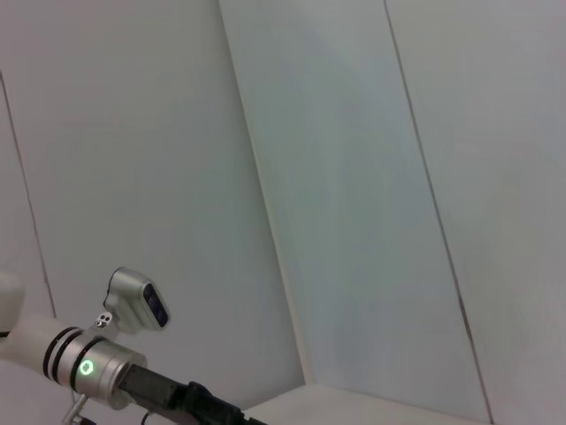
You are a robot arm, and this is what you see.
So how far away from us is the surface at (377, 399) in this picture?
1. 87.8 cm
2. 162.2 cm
1. 87.8 cm
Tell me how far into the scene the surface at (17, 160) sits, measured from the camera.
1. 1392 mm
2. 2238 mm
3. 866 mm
3. 866 mm
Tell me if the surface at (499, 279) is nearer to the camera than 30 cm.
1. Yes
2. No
2. No
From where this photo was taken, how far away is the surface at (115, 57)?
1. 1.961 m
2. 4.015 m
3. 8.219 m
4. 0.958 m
4. 0.958 m
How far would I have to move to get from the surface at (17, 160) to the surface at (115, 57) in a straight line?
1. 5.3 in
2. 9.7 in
2. 9.7 in
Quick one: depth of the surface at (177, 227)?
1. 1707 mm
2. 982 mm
2. 982 mm
